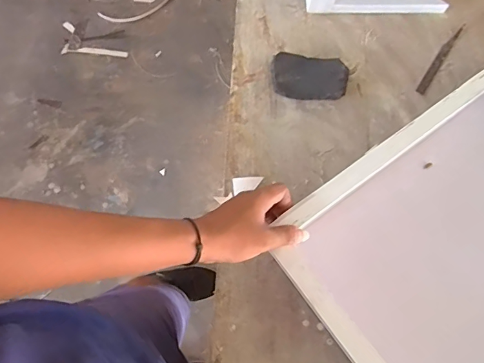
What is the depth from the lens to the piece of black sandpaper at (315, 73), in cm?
60.2
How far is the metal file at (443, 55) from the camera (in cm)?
62.7
